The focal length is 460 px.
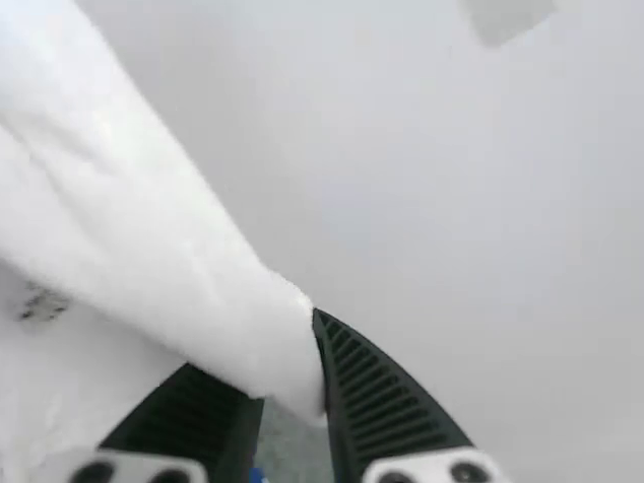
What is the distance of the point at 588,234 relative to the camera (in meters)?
0.47

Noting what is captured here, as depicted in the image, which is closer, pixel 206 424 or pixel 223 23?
pixel 206 424

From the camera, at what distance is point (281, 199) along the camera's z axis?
549 mm

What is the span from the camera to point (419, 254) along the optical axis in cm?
53.0

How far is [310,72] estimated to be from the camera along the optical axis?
476 mm

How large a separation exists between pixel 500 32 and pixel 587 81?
90mm

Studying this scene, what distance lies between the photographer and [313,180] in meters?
0.53

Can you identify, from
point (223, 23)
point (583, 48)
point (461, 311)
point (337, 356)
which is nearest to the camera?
point (337, 356)

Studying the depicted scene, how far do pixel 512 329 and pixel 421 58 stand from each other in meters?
0.33

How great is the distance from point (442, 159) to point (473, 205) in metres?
0.06

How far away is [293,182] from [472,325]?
0.28 meters

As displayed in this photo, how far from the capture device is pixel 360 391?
97 millimetres

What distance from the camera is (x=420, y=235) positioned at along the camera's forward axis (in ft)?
1.71

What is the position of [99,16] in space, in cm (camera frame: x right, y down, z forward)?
(-24.2, -24.5, 50.4)

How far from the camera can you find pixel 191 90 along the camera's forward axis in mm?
520

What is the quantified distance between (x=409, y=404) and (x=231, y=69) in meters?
0.48

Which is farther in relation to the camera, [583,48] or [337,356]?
[583,48]

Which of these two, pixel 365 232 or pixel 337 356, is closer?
pixel 337 356

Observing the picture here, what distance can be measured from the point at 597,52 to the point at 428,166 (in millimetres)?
178

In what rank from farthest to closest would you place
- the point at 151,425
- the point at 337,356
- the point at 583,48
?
the point at 583,48
the point at 337,356
the point at 151,425

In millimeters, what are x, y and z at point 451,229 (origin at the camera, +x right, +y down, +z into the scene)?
(144, -13, 507)

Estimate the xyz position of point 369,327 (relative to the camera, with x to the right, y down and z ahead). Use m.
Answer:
(0.062, 0.112, 0.597)

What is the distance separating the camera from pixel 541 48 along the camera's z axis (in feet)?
1.34
